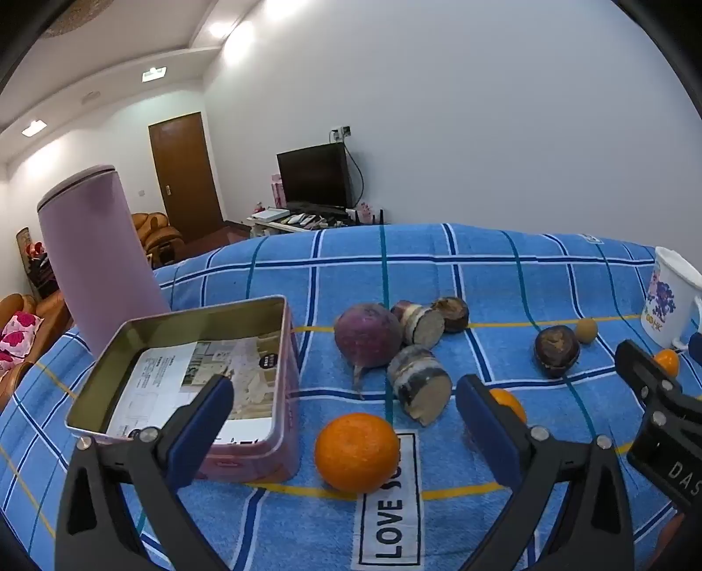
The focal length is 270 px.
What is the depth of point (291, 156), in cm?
184.4
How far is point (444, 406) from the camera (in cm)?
16.8
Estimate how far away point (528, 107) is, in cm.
72.0
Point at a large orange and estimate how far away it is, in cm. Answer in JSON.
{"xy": [356, 449], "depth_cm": 12.1}
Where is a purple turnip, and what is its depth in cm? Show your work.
Location: (367, 332)
Endpoints: (344, 356), (392, 314)
Size in the image = √((392 − 344)² + (356 − 314)²) = 64 px
Real size ≈ 4.8 cm
Distance from the camera = focal length × real size / size in the image = 270 × 4.8 / 64 = 20.2 cm
